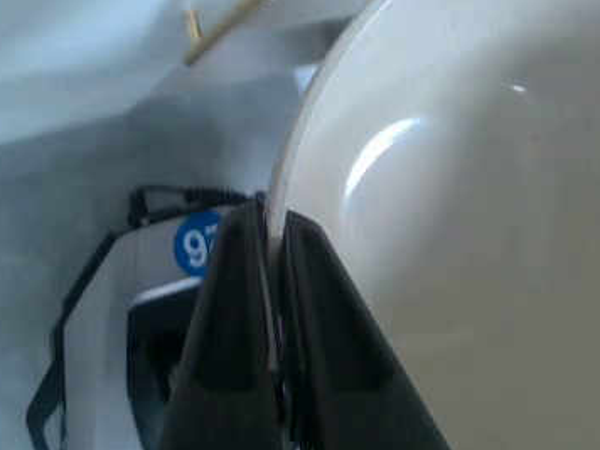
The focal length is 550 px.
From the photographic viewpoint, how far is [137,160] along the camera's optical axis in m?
0.932

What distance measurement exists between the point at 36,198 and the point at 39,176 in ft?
0.119

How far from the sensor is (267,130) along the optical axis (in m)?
1.054

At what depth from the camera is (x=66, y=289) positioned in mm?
877

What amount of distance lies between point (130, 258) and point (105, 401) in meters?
0.193

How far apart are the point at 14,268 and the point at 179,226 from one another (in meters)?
0.329

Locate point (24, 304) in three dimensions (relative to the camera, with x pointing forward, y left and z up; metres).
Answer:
(0.843, 0.455, -0.131)

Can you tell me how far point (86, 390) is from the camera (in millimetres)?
674

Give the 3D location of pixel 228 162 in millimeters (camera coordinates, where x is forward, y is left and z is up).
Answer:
(1018, 138, 114)

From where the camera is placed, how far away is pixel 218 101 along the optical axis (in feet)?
3.303

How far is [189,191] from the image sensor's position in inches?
29.21

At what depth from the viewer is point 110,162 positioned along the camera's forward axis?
90.8cm

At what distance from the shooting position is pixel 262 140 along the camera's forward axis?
1.050 m

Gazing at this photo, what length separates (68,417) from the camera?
67.0cm

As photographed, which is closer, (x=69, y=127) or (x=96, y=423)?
(x=96, y=423)

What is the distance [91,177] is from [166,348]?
0.341 m

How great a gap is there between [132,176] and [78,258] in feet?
0.557

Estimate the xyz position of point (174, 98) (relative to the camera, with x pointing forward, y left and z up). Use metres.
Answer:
(0.963, 0.226, 0.223)
